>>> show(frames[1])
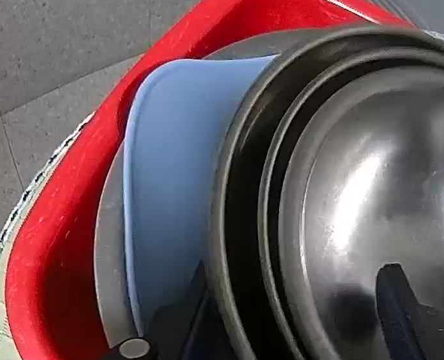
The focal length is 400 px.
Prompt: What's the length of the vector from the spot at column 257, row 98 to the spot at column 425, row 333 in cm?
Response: 7.5 centimeters

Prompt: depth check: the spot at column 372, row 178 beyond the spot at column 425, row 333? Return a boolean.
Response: true

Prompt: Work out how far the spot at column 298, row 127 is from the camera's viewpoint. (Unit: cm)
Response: 11.2 centimeters

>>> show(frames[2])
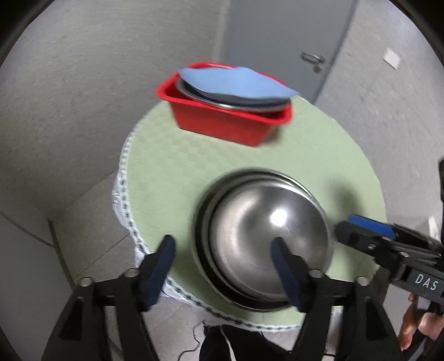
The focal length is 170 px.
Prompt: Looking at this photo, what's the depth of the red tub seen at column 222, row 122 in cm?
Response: 25.0 centimeters

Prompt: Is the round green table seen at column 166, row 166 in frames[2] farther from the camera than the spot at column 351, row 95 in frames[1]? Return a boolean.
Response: true

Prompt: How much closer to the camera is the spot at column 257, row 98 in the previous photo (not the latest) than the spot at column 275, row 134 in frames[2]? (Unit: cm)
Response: 23.2 centimeters

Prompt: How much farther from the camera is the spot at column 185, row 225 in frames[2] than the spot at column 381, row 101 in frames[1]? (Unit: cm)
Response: 8.8 centimeters

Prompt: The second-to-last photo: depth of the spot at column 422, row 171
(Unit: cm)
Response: 12.7 centimeters

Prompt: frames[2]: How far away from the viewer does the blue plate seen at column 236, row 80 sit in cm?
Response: 29.9 centimeters

